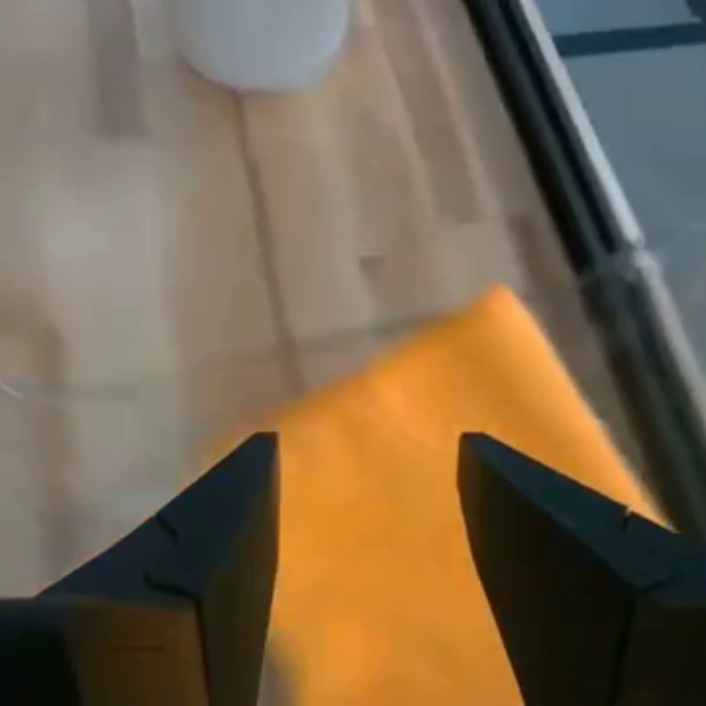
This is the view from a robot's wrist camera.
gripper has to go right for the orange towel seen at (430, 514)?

yes

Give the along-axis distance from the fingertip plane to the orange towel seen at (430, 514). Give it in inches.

4.4 in

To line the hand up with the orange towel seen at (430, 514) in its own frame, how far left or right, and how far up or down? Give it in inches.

right by 1.2 in; down by 3.5 in

